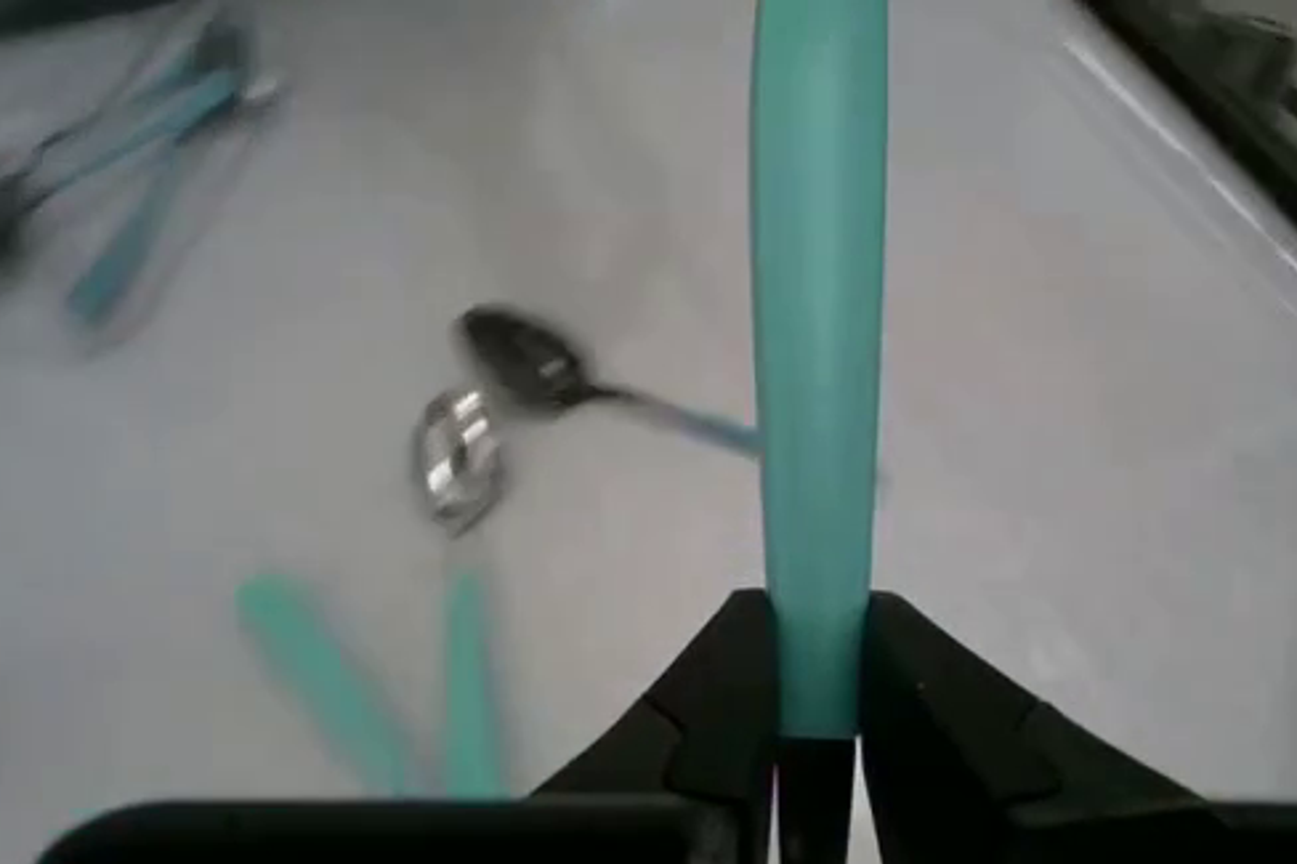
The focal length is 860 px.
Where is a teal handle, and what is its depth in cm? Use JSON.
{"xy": [819, 54], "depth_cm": 8.3}
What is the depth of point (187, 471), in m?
0.39
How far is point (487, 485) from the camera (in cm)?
37.0
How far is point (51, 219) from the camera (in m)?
0.45
